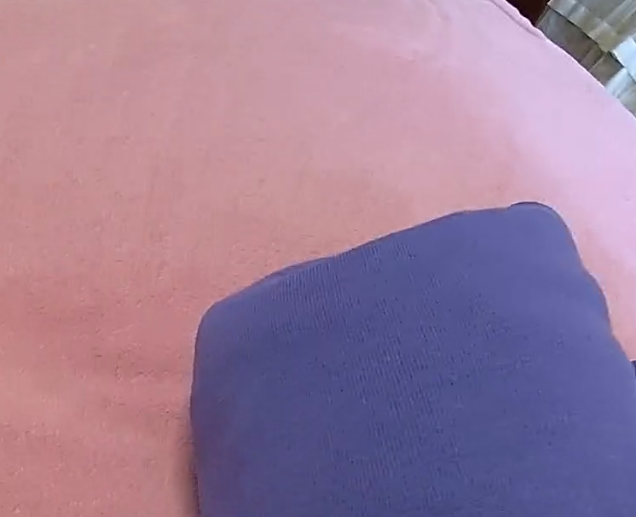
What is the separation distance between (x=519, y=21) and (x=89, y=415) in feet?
2.796

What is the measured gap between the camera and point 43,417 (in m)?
0.142

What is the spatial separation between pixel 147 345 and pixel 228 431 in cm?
5.4

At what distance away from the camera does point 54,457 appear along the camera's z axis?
0.440 ft

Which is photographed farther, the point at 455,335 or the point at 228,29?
the point at 228,29

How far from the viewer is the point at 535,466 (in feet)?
0.336

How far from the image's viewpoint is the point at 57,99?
0.887 feet

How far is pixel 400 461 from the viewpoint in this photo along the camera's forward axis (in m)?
0.108

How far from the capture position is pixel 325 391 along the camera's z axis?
12.7 cm

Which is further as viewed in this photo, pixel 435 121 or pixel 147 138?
pixel 435 121

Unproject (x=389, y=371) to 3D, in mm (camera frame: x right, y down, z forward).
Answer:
(17, 28, 126)

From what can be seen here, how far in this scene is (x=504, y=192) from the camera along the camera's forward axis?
1.020 feet

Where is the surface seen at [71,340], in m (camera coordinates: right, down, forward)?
(-0.085, 0.023, 0.165)

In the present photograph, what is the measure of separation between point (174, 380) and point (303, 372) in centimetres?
5.4

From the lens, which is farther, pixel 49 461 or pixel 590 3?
pixel 590 3

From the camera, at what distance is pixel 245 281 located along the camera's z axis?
20.3 cm

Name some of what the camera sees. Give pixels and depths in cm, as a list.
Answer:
- pink bed (60, 206): 20.9 cm

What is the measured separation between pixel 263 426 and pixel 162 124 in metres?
0.196
